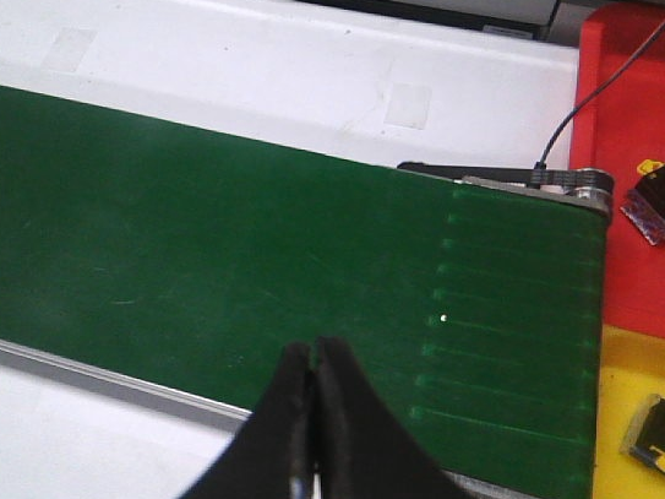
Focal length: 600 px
### What distance is there between the red tray near 647,80 and the surface at 190,304, in centimeters? Roughly is fine. Don't use digits.
thirty-seven centimetres

### Find a yellow tray and give the pixel.
633,367

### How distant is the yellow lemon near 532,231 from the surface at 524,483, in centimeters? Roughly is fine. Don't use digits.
yellow lemon not found

### please estimate depth for the surface at 167,227
Answer in centimeters. Roughly is fine. Don't use digits.
thirty-two centimetres

